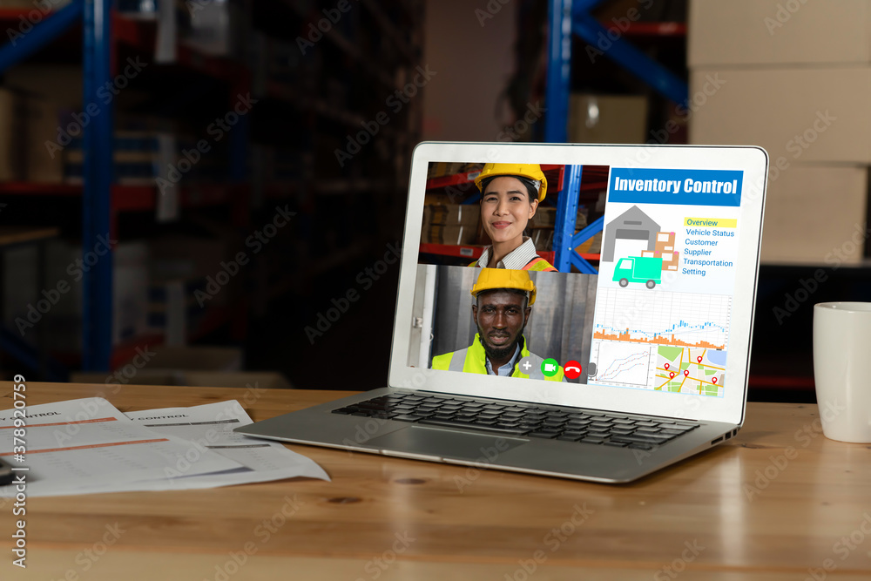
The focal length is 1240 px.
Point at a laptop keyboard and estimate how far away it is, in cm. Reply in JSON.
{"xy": [523, 420], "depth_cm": 93.4}
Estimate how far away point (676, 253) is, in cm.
97.9
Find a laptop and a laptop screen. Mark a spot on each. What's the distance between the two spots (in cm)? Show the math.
Laptop: at (580, 325), depth: about 99.9 cm
Laptop screen: at (585, 276), depth: about 100.3 cm
Difference across the image: about 4.0 cm
Depth difference = 100.3 - 99.9 = 0.4 cm
Distance = sqrt(difference across the image^2 + depth difference^2) = sqrt(4.0^2 + 0.4^2) = 4.0 cm
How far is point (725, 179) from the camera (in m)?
0.973
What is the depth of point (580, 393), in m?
0.988
